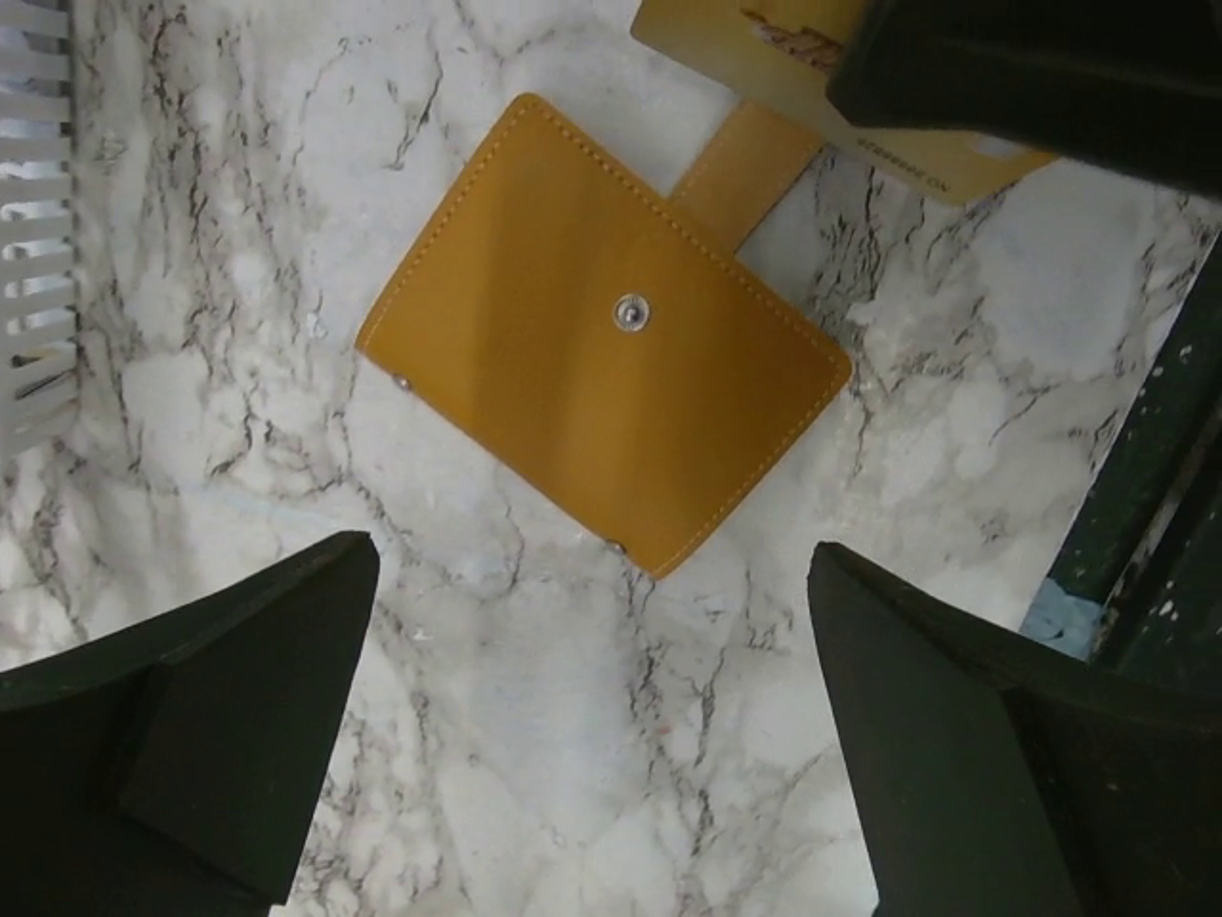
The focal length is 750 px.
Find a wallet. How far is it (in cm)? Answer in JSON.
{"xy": [569, 314], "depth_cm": 18.4}
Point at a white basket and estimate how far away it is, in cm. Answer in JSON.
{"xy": [35, 65], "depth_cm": 17.7}
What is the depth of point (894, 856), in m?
0.101
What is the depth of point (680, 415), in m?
0.190
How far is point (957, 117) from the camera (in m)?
0.125
